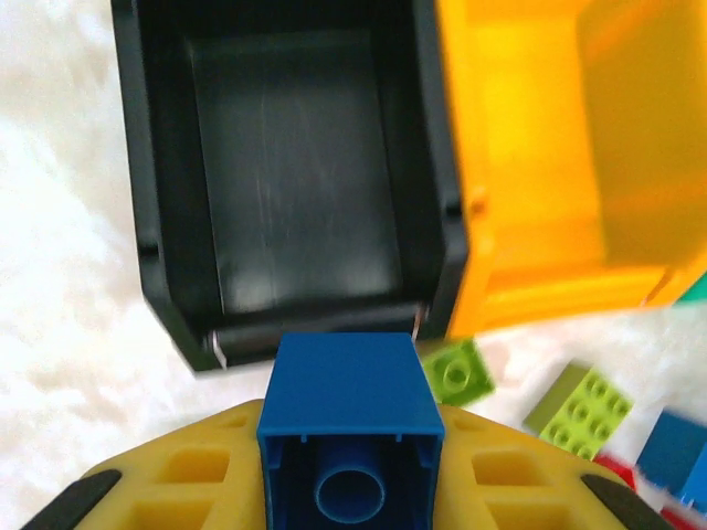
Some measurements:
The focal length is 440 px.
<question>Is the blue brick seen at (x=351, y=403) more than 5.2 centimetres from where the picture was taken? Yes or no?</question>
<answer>yes</answer>
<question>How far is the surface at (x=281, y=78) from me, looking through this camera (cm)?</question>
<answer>24 centimetres</answer>
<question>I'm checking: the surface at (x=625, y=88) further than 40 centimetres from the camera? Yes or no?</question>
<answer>no</answer>
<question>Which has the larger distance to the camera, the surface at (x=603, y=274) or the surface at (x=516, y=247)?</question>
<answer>the surface at (x=516, y=247)</answer>
